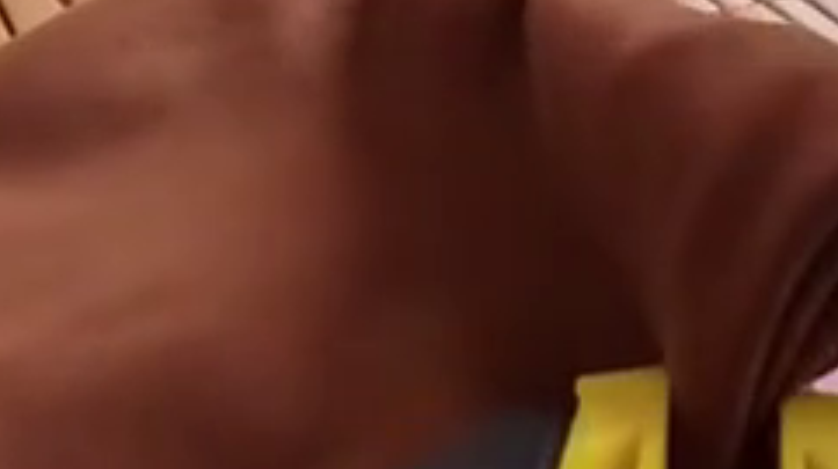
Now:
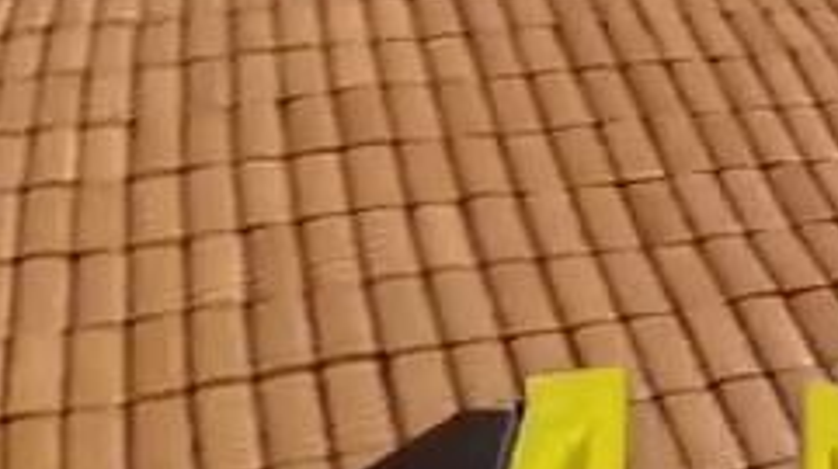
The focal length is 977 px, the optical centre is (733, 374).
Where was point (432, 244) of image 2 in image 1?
out of view
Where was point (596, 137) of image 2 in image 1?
out of view
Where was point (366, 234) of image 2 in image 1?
out of view
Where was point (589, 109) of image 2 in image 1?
out of view
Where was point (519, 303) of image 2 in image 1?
out of view
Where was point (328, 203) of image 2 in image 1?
out of view
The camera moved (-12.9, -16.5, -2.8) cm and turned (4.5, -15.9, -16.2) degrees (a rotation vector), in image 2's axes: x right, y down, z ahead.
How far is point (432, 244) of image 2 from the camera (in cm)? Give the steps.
Same point in image 1: out of view, so can't triangulate
Depth ≈ 42.0 cm
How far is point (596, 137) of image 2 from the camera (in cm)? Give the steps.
Same point in image 1: out of view, so can't triangulate
Depth ≈ 48.8 cm
